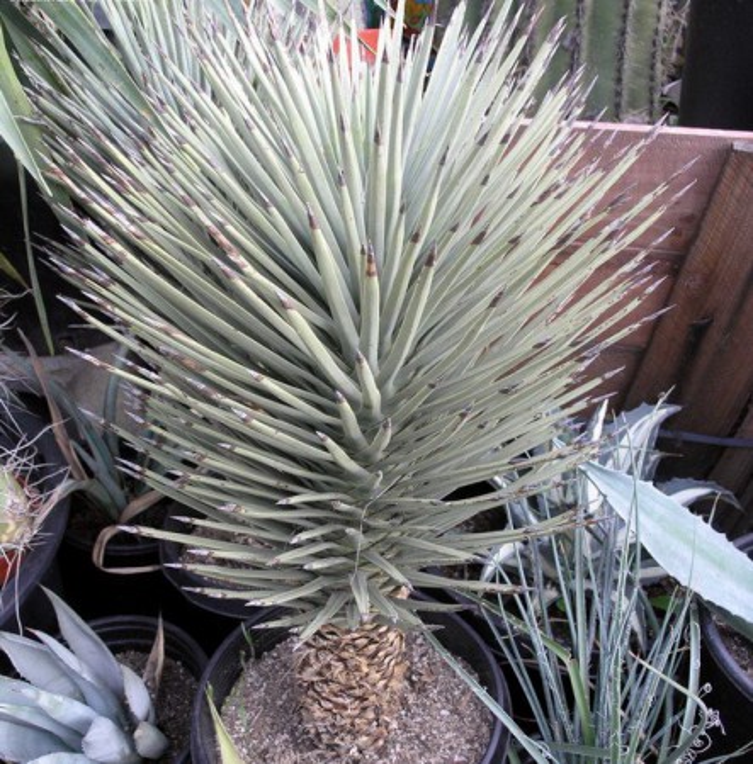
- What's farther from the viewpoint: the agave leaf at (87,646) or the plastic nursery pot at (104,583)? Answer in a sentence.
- Out of the agave leaf at (87,646) and the plastic nursery pot at (104,583), the one further from the camera is the plastic nursery pot.
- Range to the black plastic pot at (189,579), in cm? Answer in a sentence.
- The black plastic pot at (189,579) is at a depth of 120 cm.
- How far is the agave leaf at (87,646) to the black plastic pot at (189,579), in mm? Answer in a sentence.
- The actual distance between the agave leaf at (87,646) and the black plastic pot at (189,579) is close to 118 mm.
